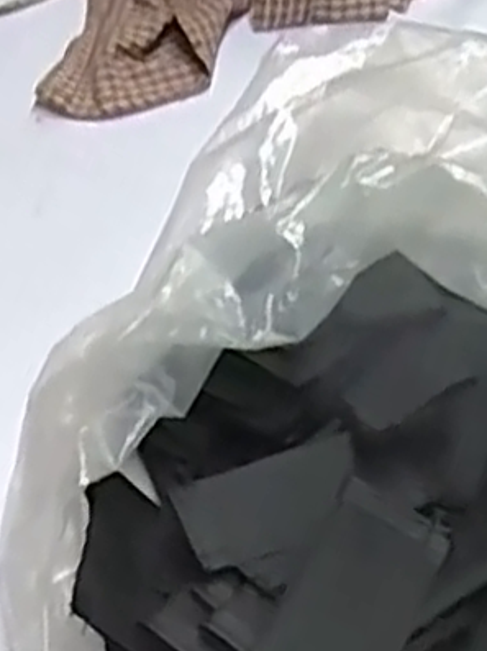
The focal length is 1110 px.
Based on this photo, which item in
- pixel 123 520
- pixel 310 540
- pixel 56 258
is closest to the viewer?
pixel 310 540

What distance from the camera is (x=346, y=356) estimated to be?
20.17 inches

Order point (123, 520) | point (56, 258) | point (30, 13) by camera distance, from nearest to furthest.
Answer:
point (123, 520)
point (56, 258)
point (30, 13)

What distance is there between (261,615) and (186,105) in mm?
383

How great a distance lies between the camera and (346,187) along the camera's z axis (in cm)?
46.4

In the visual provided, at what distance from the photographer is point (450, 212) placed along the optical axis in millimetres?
469

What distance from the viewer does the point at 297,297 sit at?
45.7cm

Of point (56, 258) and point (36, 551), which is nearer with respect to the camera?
point (36, 551)

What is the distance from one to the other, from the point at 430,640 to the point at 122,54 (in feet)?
1.444

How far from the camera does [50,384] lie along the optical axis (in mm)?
454

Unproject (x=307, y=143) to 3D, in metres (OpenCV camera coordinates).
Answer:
(0.031, -0.088, 0.548)

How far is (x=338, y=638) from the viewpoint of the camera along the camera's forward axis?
0.406m

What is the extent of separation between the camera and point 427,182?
0.467 m

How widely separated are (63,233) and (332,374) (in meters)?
0.235

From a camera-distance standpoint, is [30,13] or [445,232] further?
[30,13]

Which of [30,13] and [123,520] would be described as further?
[30,13]

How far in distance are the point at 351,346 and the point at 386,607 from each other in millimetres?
138

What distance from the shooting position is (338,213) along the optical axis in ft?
1.521

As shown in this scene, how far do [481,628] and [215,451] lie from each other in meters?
0.142

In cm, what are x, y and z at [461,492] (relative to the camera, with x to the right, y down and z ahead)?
(9.3, 7.2, 47.4)

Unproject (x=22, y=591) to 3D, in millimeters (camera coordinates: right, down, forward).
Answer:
(-91, 110, 449)

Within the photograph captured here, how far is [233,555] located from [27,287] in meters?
0.283

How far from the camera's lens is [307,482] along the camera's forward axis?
0.456 m
